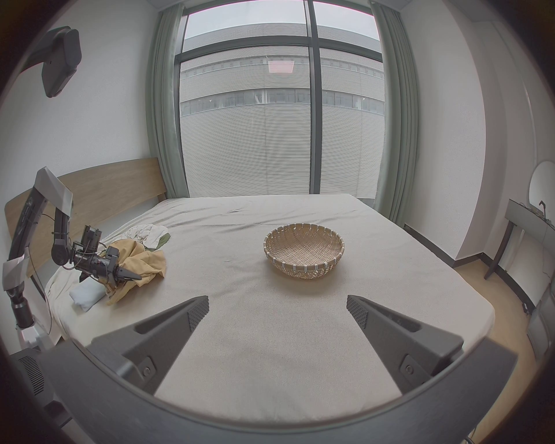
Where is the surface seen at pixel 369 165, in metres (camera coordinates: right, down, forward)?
(0.938, -0.575, 1.319)

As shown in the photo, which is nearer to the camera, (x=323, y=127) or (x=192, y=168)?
(x=323, y=127)

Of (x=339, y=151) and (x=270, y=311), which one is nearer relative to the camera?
(x=270, y=311)

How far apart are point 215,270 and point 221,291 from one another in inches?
4.08

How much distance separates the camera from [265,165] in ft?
4.737

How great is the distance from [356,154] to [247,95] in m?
1.219

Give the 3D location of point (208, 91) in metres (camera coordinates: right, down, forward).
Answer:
(-0.698, -1.332, 1.140)

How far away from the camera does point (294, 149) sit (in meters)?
1.391

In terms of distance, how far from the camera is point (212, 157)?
1399mm

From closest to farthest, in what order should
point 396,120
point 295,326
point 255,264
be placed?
1. point 295,326
2. point 255,264
3. point 396,120

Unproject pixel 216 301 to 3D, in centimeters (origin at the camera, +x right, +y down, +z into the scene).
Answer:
(-16.8, 21.8, 36.5)

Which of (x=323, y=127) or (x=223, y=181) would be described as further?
(x=223, y=181)

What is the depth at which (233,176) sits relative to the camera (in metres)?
1.474

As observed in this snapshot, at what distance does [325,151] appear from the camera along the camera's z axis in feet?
4.261

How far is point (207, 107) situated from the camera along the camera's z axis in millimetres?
1207

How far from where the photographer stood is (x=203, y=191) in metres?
1.517

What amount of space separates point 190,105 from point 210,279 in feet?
5.699

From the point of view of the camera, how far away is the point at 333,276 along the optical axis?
43.2 cm

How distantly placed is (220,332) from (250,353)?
8.7cm

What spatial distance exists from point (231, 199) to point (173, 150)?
803 mm

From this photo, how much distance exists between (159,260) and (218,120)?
141.3cm

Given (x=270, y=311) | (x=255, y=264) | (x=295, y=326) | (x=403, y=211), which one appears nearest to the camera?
(x=295, y=326)

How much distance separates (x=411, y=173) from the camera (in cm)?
116.4
